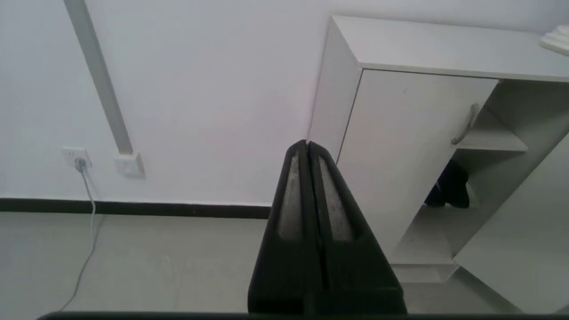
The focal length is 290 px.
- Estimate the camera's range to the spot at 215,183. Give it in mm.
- about 1030 millimeters
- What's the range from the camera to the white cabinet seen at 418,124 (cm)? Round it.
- about 54 centimeters
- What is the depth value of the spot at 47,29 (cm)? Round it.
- about 68 centimeters
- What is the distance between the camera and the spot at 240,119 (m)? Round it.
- about 0.85 meters
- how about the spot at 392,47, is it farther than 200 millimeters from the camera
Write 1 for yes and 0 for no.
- 1
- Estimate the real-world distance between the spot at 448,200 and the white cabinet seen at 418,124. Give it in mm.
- about 427 millimeters
